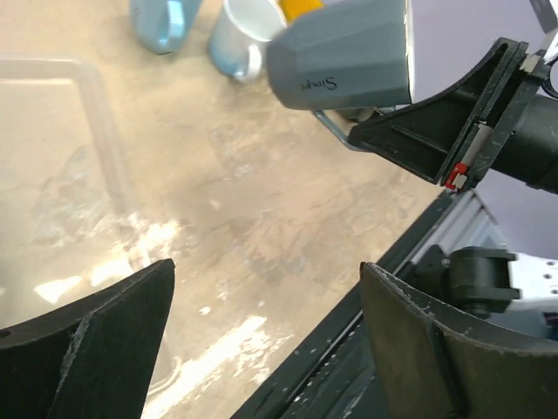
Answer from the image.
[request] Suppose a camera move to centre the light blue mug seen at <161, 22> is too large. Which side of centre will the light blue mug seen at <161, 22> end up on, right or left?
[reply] right
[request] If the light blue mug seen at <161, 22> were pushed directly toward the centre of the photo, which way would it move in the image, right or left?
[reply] right
